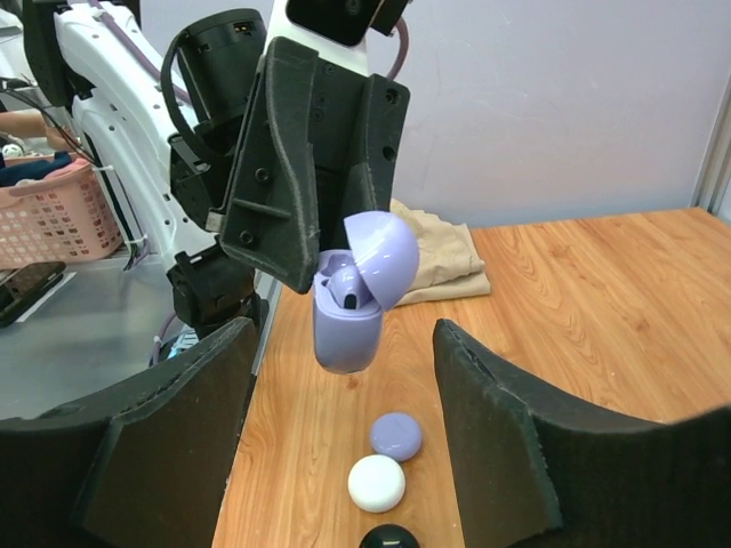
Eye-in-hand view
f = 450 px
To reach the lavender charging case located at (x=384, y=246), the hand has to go right.
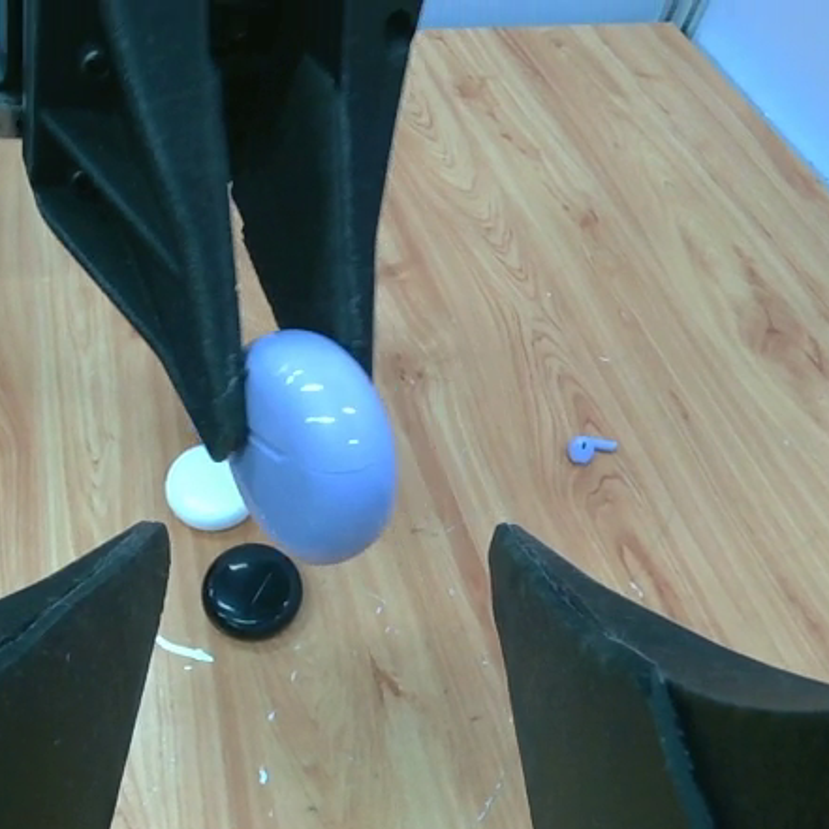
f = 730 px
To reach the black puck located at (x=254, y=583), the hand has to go left.
